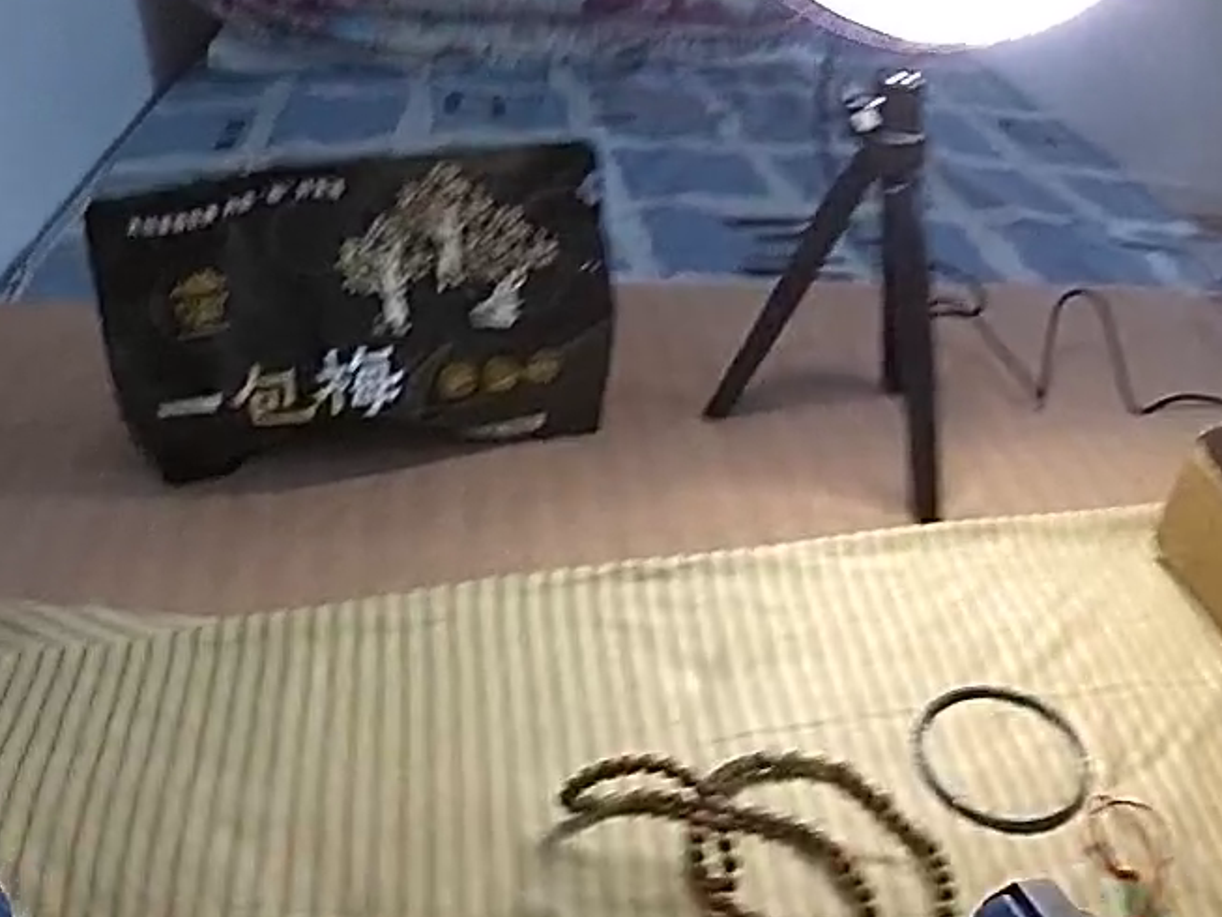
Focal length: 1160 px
Which sits further from the lens, the yellow striped cloth at (193,871) or the black printed bag at (350,328)?
=> The black printed bag
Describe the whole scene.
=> A black printed box with Chinese characters and a picture of a tree stands beside a black tripod with a bright light above it. In front, a beaded string and a few rings lie on a yellowish striped cloth. Behind them is a blue patterned fabric.
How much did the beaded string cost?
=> Can't tell from the photo.
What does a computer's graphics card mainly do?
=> Renders images for display
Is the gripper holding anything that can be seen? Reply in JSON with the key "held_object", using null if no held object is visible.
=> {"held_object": null}
